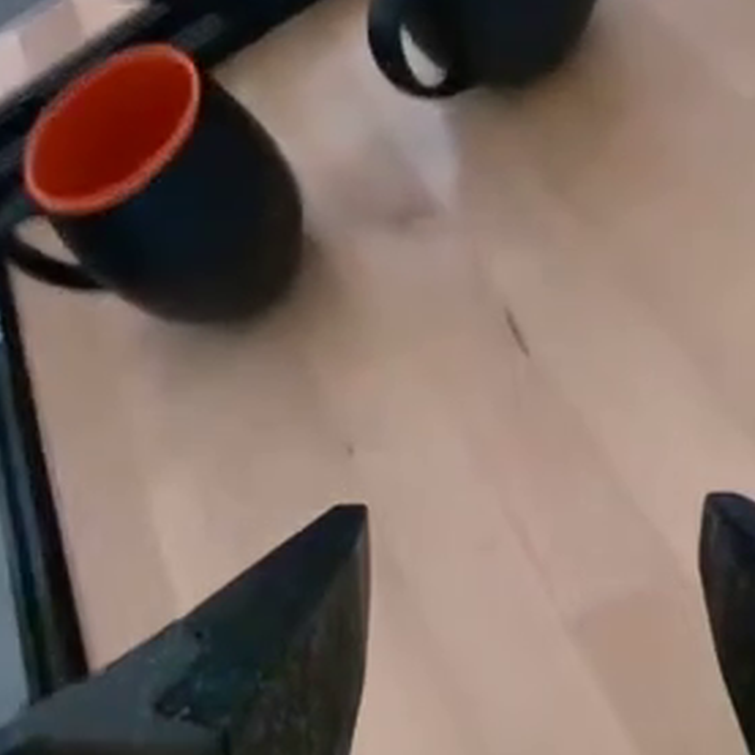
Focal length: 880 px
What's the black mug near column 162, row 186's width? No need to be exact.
Looks like 121 millimetres.
